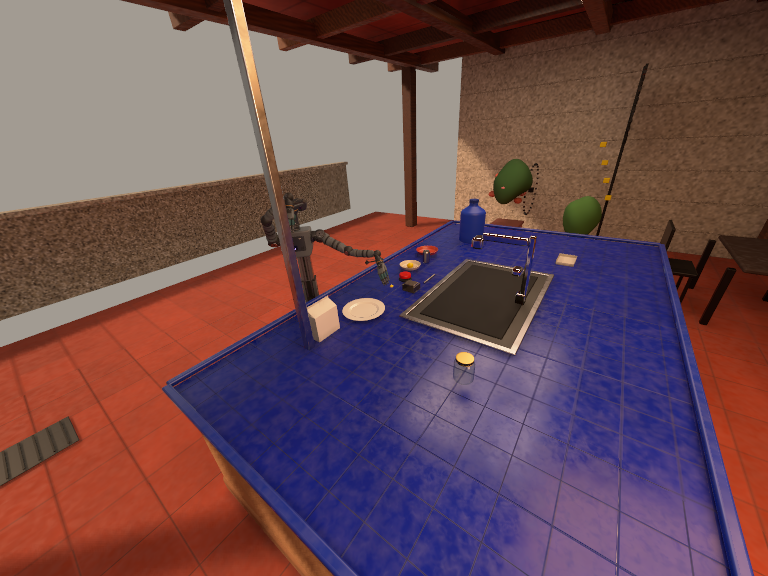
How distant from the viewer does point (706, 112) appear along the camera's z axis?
4059 mm

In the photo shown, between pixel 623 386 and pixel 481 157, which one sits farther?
pixel 481 157

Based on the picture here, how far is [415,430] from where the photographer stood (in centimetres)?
120.6

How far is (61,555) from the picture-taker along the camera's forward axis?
65.15 inches

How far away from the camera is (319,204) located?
8258 millimetres

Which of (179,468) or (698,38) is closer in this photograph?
(179,468)

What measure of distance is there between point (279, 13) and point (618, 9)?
4.449m

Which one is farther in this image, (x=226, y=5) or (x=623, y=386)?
(x=623, y=386)

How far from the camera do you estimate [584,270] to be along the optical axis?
7.927ft

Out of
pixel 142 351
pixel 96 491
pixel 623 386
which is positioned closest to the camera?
pixel 623 386

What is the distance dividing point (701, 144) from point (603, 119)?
1.317 metres

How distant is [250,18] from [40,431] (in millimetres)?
4360

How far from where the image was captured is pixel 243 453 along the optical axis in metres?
1.161

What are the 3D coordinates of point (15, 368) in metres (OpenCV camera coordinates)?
(-3.992, 0.872, 3.168)

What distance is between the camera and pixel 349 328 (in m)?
1.881

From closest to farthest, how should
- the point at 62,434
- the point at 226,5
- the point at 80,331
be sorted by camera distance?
the point at 226,5
the point at 62,434
the point at 80,331

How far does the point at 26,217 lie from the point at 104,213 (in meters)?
0.830

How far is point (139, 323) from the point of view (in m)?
3.846

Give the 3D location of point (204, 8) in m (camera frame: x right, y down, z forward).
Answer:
(-1.720, -2.678, 2.802)

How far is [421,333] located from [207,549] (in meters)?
1.708

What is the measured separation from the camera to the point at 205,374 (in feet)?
5.182

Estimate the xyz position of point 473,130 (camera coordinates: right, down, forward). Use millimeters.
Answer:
(1803, -3172, 5890)

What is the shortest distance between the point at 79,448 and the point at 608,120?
7.507 metres
